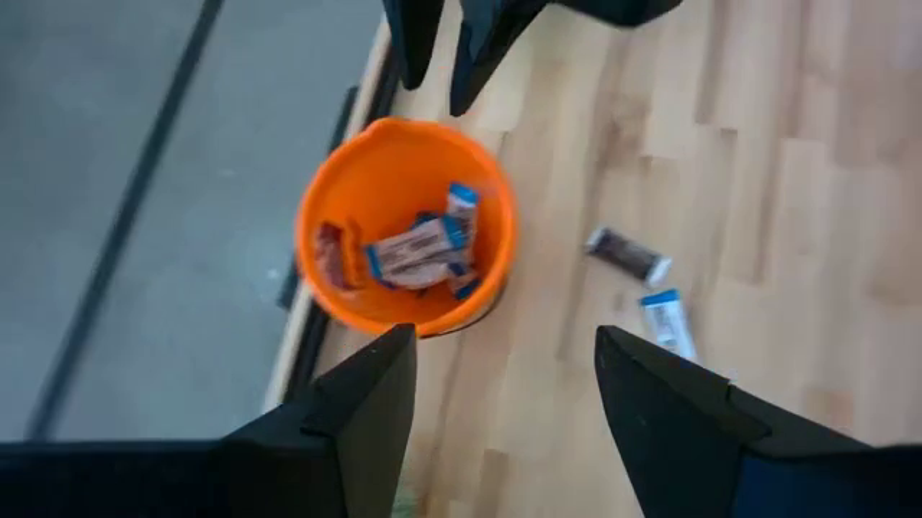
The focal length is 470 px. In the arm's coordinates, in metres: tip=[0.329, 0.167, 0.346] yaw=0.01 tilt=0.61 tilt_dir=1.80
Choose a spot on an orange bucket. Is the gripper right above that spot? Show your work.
Orange bucket: pixel (385, 177)
Spot straight below the gripper: (531, 373)
Error right in the picture ~ -0.122 m
Error up in the picture ~ 0.168 m
Picture right, in the arm's axes = (cos(yaw), sin(yaw)) = (cos(0.01), sin(0.01)) = (1.000, 0.010)
Picture up, in the arm's axes = (-sin(yaw), cos(yaw)) = (-0.010, 1.000)
Move = error right * picture right + error up * picture up = -0.122 * (1.000, 0.010) + 0.168 * (-0.010, 1.000) = (-0.124, 0.167) m
Target = tip + move = (0.329, 0.167) + (-0.124, 0.167) = (0.205, 0.334) m
Length of the move = sqrt((-0.124)**2 + 0.167**2) = 0.208 m
Lined up (within 0.02 m)? 0.208 >= 0.02, so no
